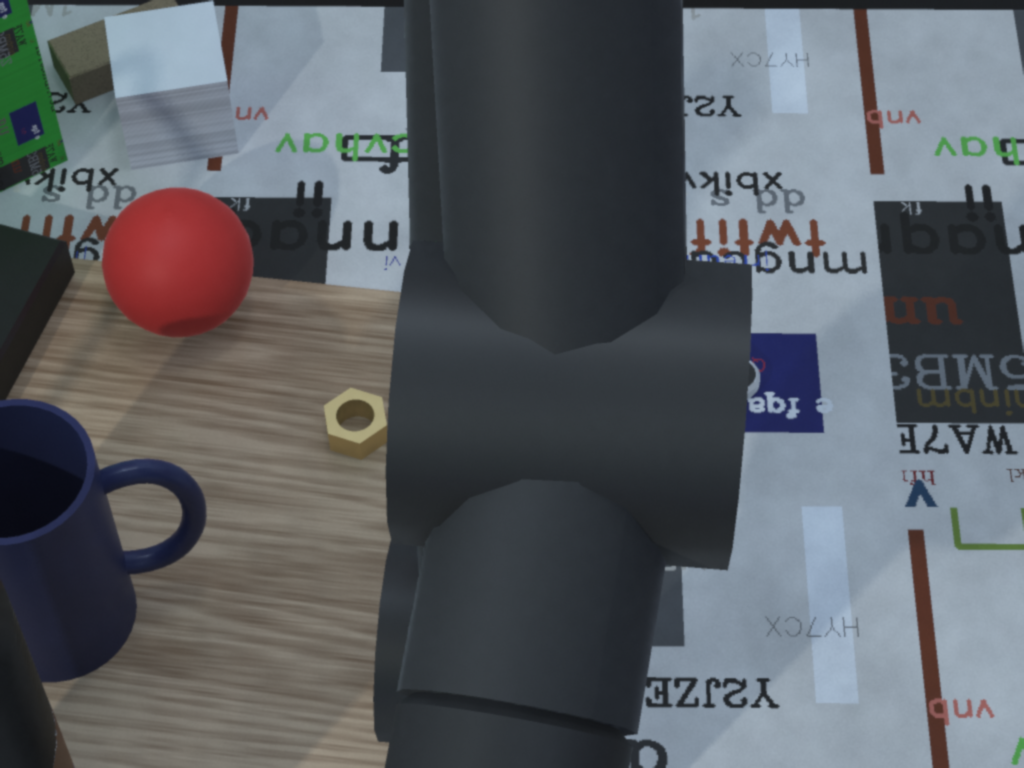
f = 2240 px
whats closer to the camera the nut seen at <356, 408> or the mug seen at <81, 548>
The mug is closer to the camera.
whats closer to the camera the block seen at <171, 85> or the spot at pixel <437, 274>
The spot at pixel <437, 274> is closer to the camera.
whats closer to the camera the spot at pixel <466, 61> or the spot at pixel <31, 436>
The spot at pixel <466, 61> is closer to the camera.
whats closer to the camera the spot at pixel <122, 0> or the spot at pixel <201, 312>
The spot at pixel <201, 312> is closer to the camera.
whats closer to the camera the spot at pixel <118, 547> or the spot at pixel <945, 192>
The spot at pixel <118, 547> is closer to the camera.
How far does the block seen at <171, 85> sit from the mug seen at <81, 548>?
Estimated: 26.9 cm.
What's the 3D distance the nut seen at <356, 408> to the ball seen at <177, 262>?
My estimate is 10.1 cm.
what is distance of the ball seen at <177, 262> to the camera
About 96.2 cm.
